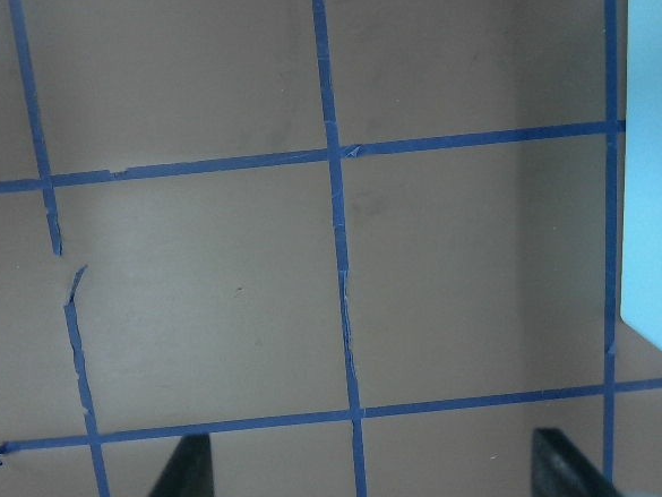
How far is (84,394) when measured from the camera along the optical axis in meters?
0.48

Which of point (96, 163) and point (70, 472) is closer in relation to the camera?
point (96, 163)

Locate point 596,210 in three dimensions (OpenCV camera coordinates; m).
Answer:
(0.233, -0.034, 0.462)

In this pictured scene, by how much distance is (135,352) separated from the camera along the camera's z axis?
0.48m

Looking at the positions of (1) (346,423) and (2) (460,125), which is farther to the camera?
(1) (346,423)

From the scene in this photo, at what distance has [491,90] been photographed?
17.38 inches

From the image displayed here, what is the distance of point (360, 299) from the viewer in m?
0.47

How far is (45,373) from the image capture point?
1.572 feet

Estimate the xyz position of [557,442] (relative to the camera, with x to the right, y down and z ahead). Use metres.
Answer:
(0.058, 0.049, 0.133)

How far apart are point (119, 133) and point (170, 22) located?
10.0cm

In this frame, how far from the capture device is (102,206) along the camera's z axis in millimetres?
453

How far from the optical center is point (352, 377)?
486 mm

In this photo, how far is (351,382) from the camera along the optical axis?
48.6 cm

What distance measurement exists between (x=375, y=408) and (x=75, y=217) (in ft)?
1.04

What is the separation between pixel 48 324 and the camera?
1.545 ft

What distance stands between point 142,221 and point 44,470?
0.861ft

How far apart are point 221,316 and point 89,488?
217 mm

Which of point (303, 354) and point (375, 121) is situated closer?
point (375, 121)

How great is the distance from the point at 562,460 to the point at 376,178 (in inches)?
13.65

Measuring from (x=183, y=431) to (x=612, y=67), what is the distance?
1.630ft

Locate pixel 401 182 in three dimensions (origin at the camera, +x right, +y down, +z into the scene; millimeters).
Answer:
(60, -57, 454)
